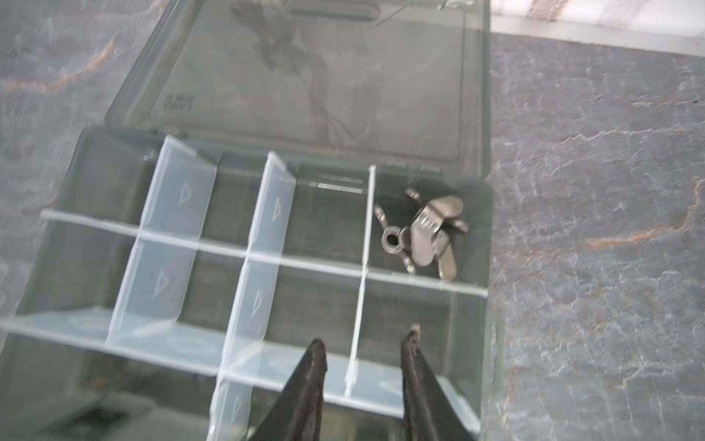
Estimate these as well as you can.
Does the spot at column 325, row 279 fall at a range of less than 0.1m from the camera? no
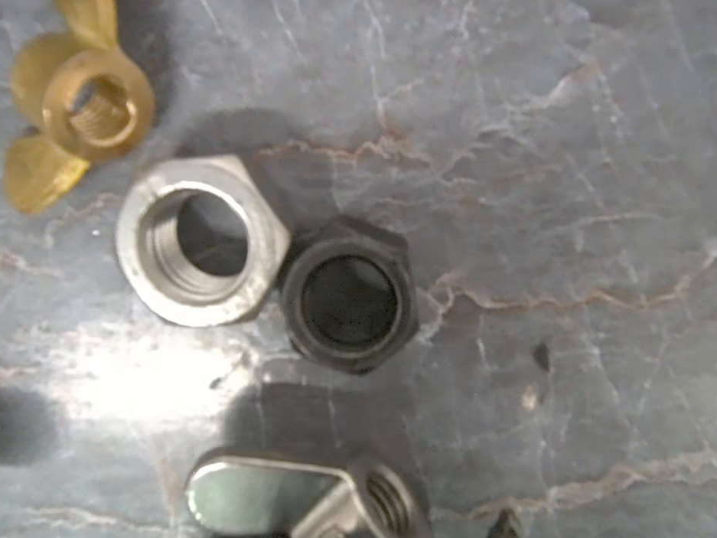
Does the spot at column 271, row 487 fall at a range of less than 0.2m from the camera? yes
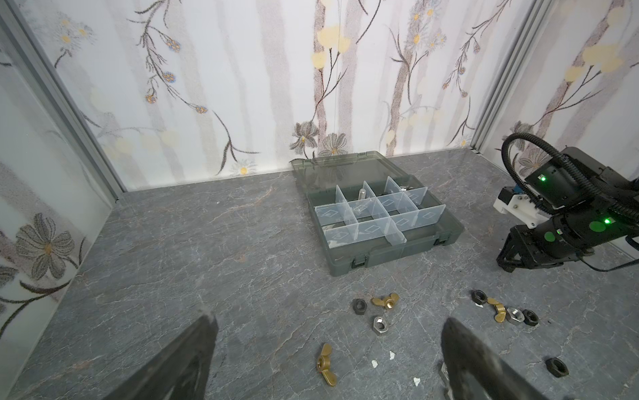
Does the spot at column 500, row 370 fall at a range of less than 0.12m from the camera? yes
